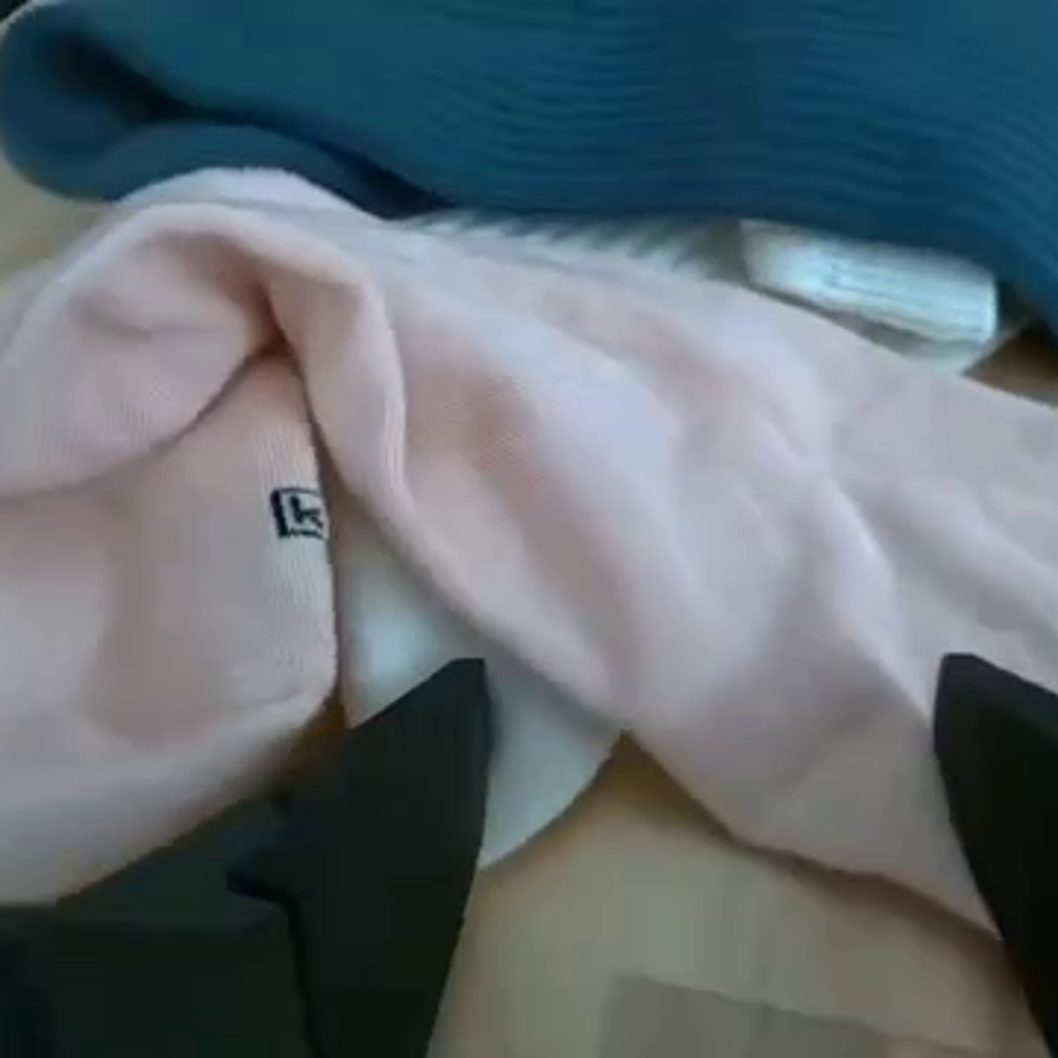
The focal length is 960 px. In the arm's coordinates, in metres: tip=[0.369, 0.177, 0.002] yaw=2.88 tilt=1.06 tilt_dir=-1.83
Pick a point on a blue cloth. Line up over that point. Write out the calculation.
Blue cloth: pixel (650, 119)
Spot straight below the gripper: (729, 694)
Offset right in the picture ≈ -0.008 m
Offset up in the picture ≈ 0.093 m
Picture right, in the arm's axes = (cos(yaw), sin(yaw)) = (cos(2.88), sin(2.88)) = (-0.966, 0.259)
Picture up, in the arm's axes = (-sin(yaw), cos(yaw)) = (-0.259, -0.966)
Move = offset right · picture right + offset up · picture up = -0.008 · (-0.966, 0.259) + 0.093 · (-0.259, -0.966) = (-0.016, -0.092) m
Goal = tip + move = (0.369, 0.177) + (-0.016, -0.092) = (0.353, 0.085) m
Length of the move = √((-0.016)² + (-0.092)²) = 0.093 m
Lined up already (within 0.02 m)? 0.093 ≥ 0.02, so no
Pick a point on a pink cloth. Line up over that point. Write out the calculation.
Pink cloth: pixel (859, 768)
Spot straight below the gripper: (729, 694)
Offset right in the picture ≈ 0.014 m
Offset up in the picture ≈ -0.008 m
Picture right, in the arm's axes = (cos(yaw), sin(yaw)) = (cos(2.88), sin(2.88)) = (-0.966, 0.259)
Picture up, in the arm's axes = (-sin(yaw), cos(yaw)) = (-0.259, -0.966)
Move = offset right · picture right + offset up · picture up = 0.014 · (-0.966, 0.259) + (-0.008) · (-0.259, -0.966) = (-0.011, 0.011) m
Goal = tip + move = (0.369, 0.177) + (-0.011, 0.011) = (0.358, 0.188) m
Length of the move = √((-0.011)² + 0.011²) = 0.016 m
Lined up already (within 0.02 m)? 0.016 < 0.02, so yes
